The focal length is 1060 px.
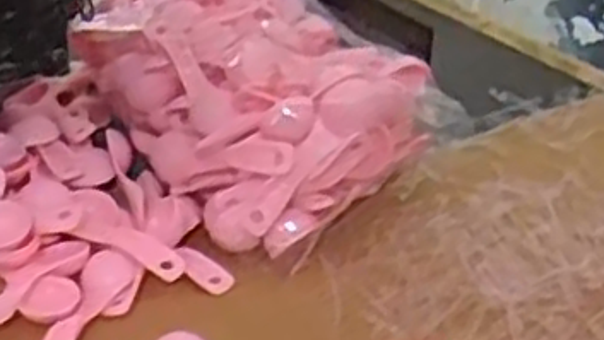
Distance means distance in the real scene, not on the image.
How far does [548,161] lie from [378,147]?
6.80 inches

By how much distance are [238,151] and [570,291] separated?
8.42 inches

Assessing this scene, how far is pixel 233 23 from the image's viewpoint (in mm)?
729

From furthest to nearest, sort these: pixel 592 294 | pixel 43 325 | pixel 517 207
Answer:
pixel 517 207
pixel 592 294
pixel 43 325

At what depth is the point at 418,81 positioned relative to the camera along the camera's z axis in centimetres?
67.7

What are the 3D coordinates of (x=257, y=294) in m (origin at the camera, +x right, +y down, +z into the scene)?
(-0.026, 0.073, 0.621)

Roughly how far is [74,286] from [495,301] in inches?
9.57

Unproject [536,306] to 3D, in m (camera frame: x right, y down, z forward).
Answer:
(0.135, 0.079, 0.621)

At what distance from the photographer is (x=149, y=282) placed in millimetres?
615

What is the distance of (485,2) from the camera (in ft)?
5.518

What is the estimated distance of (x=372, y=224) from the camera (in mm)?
693

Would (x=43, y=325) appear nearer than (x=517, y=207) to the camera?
Yes

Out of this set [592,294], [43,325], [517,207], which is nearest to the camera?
[43,325]

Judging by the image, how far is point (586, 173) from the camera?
75.0 cm

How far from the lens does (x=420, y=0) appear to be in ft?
3.510

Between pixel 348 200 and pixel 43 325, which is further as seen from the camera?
pixel 348 200

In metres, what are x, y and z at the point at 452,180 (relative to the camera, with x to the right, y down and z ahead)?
(0.105, 0.007, 0.753)

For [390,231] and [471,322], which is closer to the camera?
[471,322]

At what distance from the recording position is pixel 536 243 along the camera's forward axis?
2.202 feet

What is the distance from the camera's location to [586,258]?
2.169 feet

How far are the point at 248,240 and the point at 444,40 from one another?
43.6 cm

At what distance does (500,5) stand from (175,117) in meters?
1.065
